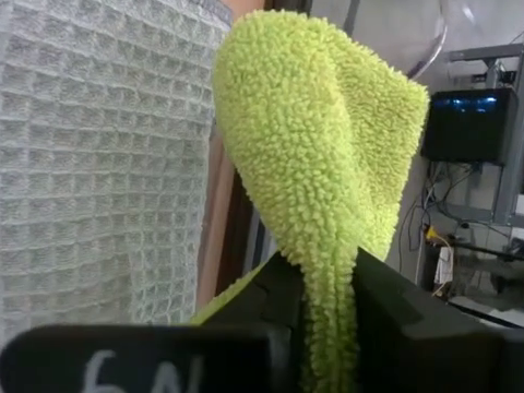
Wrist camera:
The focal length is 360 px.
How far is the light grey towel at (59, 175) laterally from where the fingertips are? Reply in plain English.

Relative to the jaws, the side-to-side position of the light grey towel at (59, 175) is 9.3 cm left.

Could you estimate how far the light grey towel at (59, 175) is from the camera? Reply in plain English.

The light grey towel at (59, 175) has a depth from the camera of 13.5 cm.

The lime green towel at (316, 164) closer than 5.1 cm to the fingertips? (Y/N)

Y.

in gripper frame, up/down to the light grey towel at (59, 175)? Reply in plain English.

According to the wrist camera, the light grey towel at (59, 175) sits relative to the claw's center line at 1.6 cm up.

